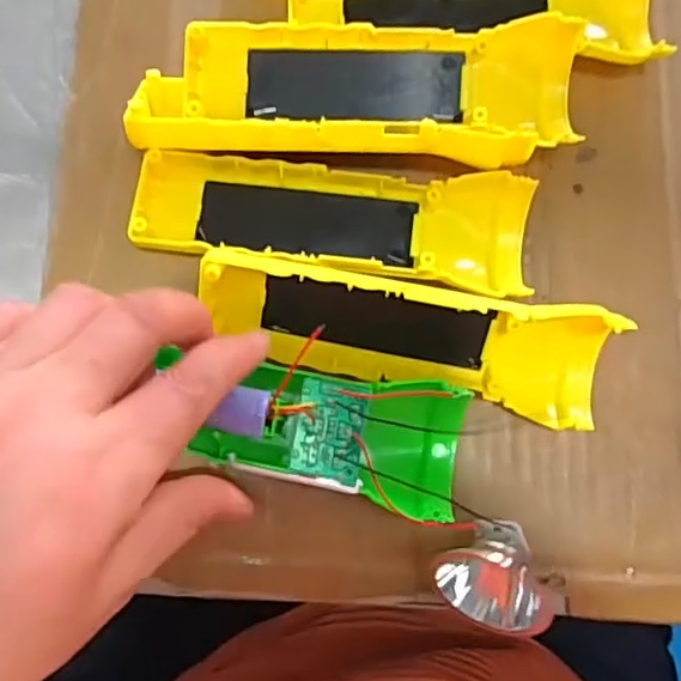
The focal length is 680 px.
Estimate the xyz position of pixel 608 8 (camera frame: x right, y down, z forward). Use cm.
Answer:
(12.3, -15.3, 31.3)

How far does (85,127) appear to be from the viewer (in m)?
0.294

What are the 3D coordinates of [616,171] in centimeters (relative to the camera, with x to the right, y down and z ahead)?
(12.4, -7.6, 31.1)

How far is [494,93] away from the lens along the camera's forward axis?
0.290m

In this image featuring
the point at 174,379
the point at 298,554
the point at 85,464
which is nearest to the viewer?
the point at 85,464

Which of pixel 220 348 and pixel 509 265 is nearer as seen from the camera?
pixel 220 348

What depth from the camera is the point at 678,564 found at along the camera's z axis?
0.289m

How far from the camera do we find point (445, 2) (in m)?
0.313

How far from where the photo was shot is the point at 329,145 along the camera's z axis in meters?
0.268

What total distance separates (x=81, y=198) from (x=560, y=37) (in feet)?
0.707

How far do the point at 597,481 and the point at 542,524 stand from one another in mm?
29

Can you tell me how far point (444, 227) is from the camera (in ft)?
0.947

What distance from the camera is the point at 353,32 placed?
0.913 feet

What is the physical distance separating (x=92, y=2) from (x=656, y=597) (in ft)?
1.169

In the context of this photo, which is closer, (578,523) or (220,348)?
(220,348)

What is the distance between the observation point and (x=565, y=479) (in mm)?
292

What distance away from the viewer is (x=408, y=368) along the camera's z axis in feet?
0.932

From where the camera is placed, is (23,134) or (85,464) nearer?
(85,464)

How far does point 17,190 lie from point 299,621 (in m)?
0.260

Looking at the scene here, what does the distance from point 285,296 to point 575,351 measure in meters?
0.126

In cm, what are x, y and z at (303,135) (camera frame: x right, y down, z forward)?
(-1.5, -8.2, 26.7)

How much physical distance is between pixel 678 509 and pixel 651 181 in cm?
14.2

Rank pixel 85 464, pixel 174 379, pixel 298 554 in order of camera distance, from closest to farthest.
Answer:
pixel 85 464, pixel 174 379, pixel 298 554
